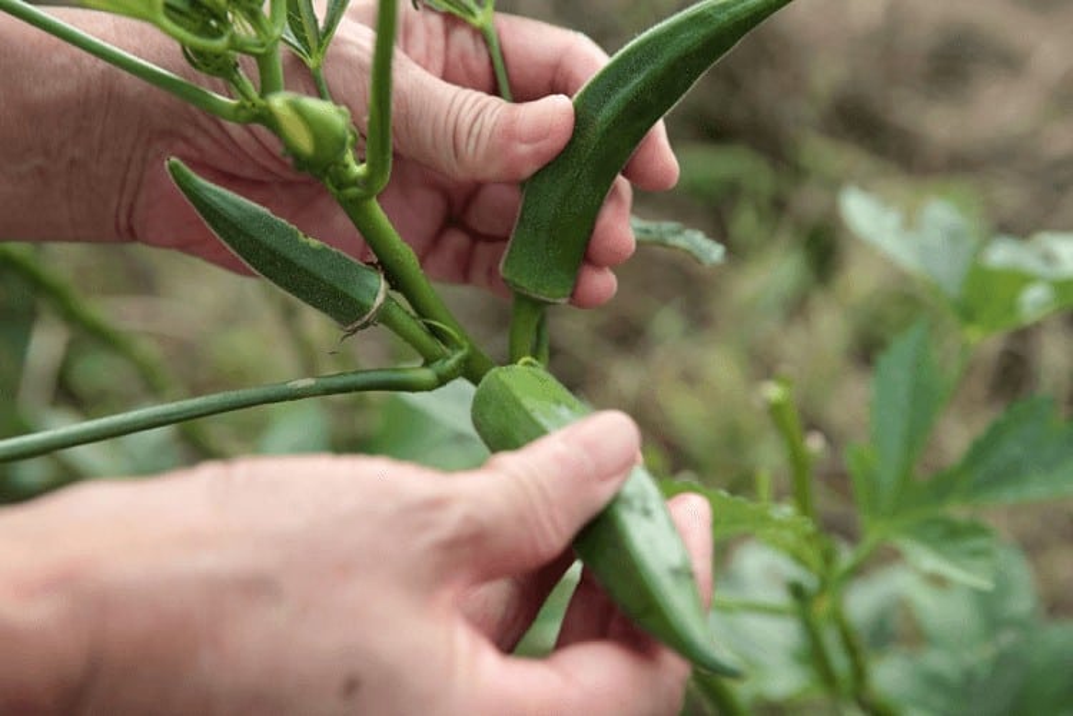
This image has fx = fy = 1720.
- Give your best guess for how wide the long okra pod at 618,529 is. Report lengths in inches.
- 0.9 inches, roughly.
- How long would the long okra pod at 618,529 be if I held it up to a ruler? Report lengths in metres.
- Best guess, 0.092 metres.
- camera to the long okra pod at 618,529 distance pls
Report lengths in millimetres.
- That's 415 millimetres.
